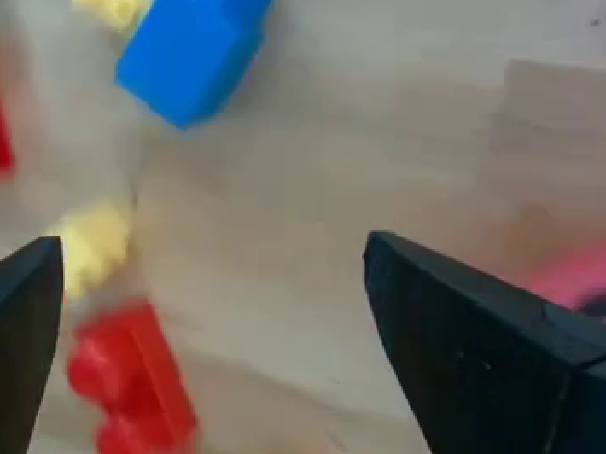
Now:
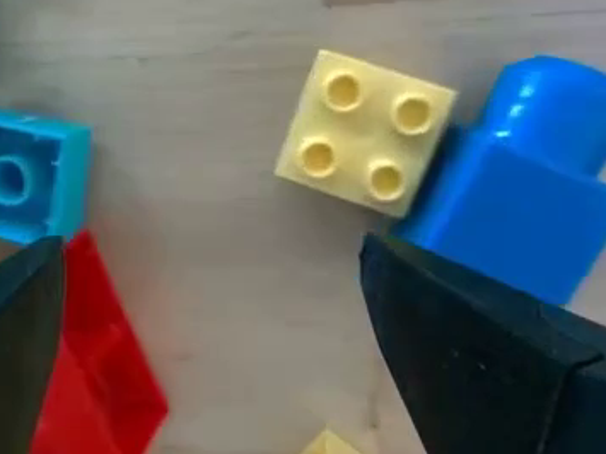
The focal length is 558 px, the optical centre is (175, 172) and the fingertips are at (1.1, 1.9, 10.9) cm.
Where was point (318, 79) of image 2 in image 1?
out of view
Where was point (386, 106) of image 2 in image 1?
out of view
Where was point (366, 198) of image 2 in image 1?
[113, 22]
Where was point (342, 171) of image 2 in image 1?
[102, 2]
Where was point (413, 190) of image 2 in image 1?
[138, 20]
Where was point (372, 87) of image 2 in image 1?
out of view
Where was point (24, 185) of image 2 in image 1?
out of view
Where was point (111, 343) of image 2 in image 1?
out of view
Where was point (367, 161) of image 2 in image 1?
out of view
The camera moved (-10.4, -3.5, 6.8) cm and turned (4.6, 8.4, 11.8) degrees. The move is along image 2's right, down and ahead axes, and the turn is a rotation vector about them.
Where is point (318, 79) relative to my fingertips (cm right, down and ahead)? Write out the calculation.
In image 1: out of view, so can't triangulate
Depth ≈ 12.7 cm
Right of the camera = (x - centre x) * depth / focal length = (318 - 175) * 12.7 / 558 = 3.3 cm
Down from the camera = (y - centre y) * depth / focal length = (79 - 172) * 12.7 / 558 = -2.1 cm
Offset = (right, down, depth) - fingertips = (3.3, -2.1, 12.7) - (1.1, 1.9, 10.9) = (2.2, -4.0, 1.8) cm
Between the fingers? no
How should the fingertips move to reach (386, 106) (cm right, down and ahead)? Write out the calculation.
In image 1: out of view, so can't triangulate
Depth ≈ 12.5 cm
Right of the camera = (x - centre x) * depth / focal length = (386 - 175) * 12.5 / 558 = 4.7 cm
Down from the camera = (y - centre y) * depth / focal length = (106 - 172) * 12.5 / 558 = -1.5 cm
Offset = (right, down, depth) - fingertips = (4.7, -1.5, 12.5) - (1.1, 1.9, 10.9) = (3.6, -3.4, 1.6) cm
Between the fingers? no
